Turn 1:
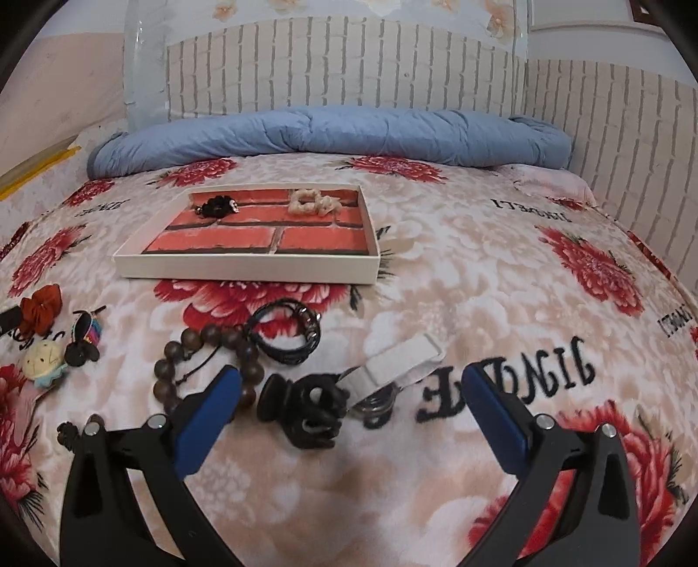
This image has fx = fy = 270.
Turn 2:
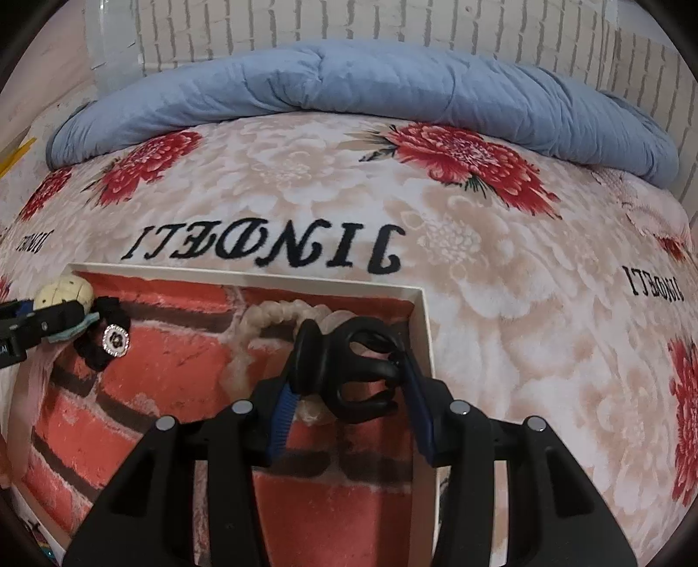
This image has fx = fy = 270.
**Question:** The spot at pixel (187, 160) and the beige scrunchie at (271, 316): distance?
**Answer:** ~34.3 cm

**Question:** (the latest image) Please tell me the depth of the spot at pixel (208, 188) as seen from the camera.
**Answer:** Its depth is about 26.7 cm.

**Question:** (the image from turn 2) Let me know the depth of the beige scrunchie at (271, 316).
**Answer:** I'd estimate 15.1 cm.

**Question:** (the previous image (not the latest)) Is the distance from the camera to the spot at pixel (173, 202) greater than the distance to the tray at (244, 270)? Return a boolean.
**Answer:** True

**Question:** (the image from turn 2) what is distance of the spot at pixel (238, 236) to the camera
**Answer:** It's about 21.6 cm away.

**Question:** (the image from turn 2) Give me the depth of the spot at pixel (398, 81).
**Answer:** Close to 36.6 cm.

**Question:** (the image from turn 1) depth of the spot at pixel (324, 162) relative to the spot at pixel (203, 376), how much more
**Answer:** By about 50.4 cm.

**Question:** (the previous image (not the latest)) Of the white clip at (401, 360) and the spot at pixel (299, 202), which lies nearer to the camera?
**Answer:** The white clip at (401, 360), by the look of it.

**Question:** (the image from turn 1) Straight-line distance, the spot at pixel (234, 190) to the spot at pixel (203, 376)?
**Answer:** 36.2 cm or so.

